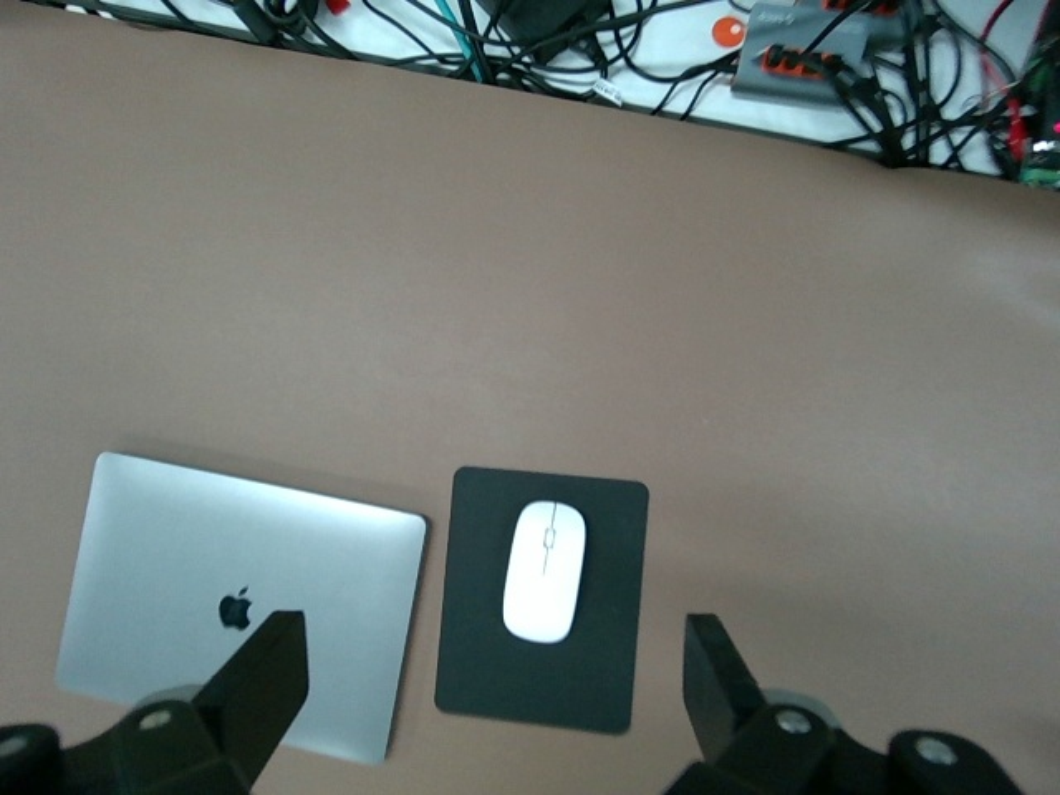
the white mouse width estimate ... 0.06m
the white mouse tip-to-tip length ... 0.11m
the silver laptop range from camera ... 0.56m
